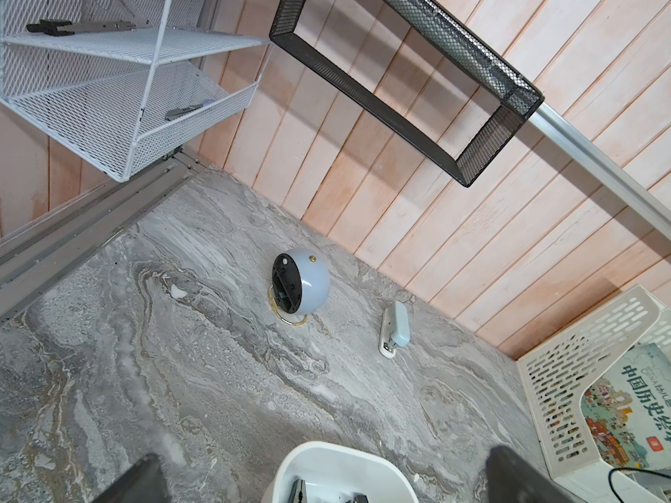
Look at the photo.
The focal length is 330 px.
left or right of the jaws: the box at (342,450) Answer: right
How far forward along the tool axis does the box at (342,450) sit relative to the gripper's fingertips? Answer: ~0.159 m
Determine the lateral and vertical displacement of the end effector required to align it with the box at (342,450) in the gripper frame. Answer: right: 0.017 m / down: 0.208 m
